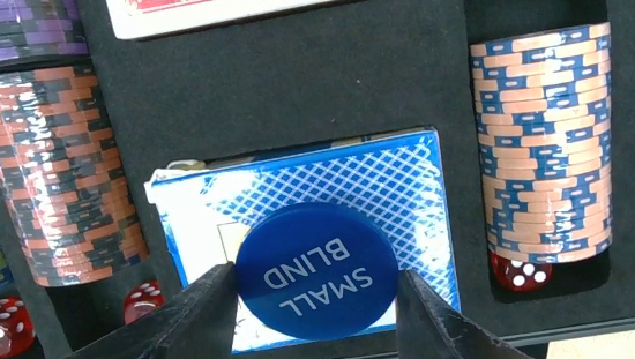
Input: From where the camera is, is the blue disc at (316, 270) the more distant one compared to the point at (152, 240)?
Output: Nope.
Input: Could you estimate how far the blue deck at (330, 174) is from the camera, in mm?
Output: 153 mm.
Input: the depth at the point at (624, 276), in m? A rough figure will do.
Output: 0.17 m.
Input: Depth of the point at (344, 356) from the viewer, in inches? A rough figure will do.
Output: 7 in.
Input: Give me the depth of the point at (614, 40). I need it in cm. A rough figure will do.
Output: 14 cm.
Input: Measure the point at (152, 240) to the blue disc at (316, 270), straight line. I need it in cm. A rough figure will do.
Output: 6 cm.
